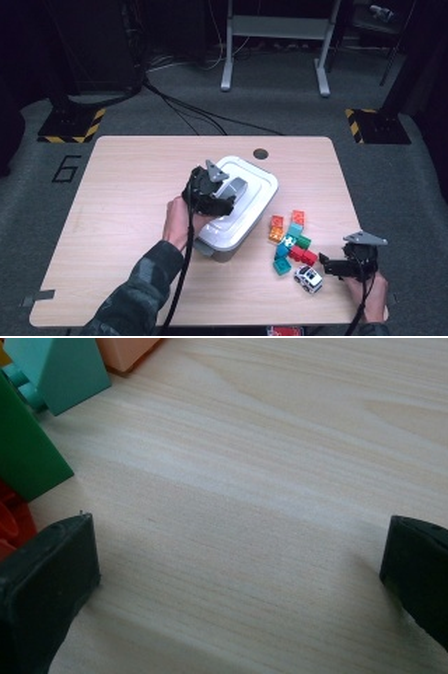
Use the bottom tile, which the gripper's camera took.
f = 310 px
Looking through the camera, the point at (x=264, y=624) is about 0.092 m away.
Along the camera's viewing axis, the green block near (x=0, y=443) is 0.086 m out.
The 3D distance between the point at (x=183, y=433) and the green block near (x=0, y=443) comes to 0.064 m.
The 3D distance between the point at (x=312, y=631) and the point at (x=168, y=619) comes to 0.043 m.
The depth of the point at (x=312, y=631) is 0.091 m.
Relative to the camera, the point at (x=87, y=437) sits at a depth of 0.123 m.
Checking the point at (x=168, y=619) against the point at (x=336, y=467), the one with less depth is the point at (x=168, y=619).
